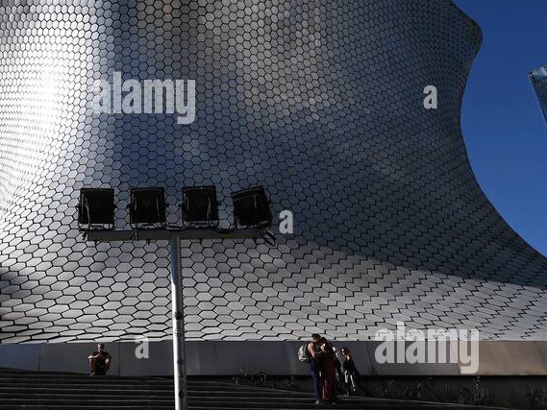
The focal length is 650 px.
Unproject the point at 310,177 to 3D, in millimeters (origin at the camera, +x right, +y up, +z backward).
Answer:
(804, 698, -15936)

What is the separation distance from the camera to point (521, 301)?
14214 mm

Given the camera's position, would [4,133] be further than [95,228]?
Yes

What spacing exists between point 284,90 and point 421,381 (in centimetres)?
938

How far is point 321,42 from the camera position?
18153 millimetres

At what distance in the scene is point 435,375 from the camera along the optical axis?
9.55 m

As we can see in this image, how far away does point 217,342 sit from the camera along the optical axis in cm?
940

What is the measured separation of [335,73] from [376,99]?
1.50m

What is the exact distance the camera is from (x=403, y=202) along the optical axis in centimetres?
1708

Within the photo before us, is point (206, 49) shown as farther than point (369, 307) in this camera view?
Yes

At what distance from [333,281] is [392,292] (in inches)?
44.9

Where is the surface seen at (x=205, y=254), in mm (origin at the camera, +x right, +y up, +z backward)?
(-1498, -1059, -14033)

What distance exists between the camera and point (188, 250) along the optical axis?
14.1 meters

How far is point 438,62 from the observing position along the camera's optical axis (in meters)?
22.5

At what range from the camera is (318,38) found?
18095 millimetres

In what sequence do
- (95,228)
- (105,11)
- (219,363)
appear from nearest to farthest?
1. (95,228)
2. (219,363)
3. (105,11)

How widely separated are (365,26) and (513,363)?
12.2m

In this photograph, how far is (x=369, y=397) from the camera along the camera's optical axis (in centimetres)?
868

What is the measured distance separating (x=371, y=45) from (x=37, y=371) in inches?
558

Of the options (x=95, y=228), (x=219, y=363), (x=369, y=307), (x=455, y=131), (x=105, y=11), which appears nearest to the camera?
(x=95, y=228)

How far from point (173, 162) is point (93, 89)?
297 centimetres

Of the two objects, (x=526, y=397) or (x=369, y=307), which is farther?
(x=369, y=307)

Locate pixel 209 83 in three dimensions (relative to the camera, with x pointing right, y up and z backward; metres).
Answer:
(-1.63, 3.09, -16.16)
